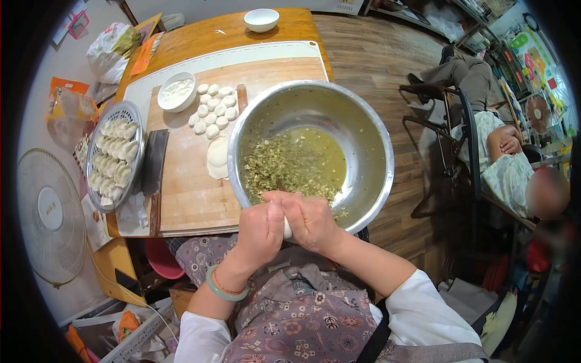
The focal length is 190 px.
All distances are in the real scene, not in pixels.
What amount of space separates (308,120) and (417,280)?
1.451 ft

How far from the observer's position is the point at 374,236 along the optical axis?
3.328 ft

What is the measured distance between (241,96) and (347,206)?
0.391 m

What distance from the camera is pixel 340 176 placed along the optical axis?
0.476 metres

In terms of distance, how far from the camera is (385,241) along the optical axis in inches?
40.21

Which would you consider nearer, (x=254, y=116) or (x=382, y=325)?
(x=382, y=325)

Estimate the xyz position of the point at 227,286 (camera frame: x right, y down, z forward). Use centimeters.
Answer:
(-11.0, 16.1, 22.7)

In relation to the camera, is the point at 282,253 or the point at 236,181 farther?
the point at 282,253

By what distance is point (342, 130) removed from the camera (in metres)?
0.469

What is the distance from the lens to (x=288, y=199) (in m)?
0.228

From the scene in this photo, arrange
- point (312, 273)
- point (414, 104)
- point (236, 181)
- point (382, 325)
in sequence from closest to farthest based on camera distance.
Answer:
point (382, 325) → point (312, 273) → point (236, 181) → point (414, 104)

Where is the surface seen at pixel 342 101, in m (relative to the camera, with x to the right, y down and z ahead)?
(0.095, -0.179, 0.405)

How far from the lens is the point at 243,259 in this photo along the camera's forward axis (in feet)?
0.736

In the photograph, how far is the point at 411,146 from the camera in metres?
1.175

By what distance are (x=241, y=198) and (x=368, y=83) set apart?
4.635 feet

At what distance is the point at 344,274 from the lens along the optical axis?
33.0 centimetres

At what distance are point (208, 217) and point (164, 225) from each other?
6.15 inches

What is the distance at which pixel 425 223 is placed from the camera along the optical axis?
1.097 m

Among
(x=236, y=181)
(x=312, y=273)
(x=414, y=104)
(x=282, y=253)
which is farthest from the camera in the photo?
(x=414, y=104)

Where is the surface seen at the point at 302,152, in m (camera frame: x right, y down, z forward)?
(0.002, -0.064, 0.473)

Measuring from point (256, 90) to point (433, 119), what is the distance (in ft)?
4.932

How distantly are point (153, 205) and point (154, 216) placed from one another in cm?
2.9

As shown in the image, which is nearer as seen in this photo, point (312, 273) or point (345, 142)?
point (312, 273)
